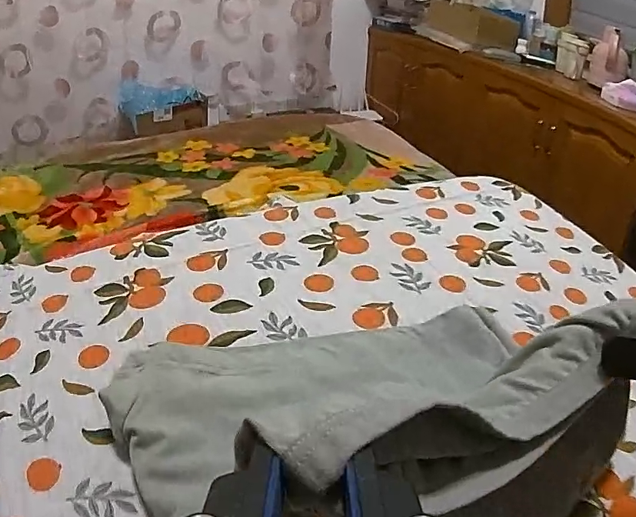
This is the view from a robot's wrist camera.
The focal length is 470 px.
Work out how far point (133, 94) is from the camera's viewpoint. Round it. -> Approx. 178 centimetres.
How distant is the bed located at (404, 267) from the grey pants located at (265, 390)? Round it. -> Approx. 17 centimetres.
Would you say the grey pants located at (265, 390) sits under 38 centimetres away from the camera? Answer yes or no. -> Yes.
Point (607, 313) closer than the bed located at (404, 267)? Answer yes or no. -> Yes.
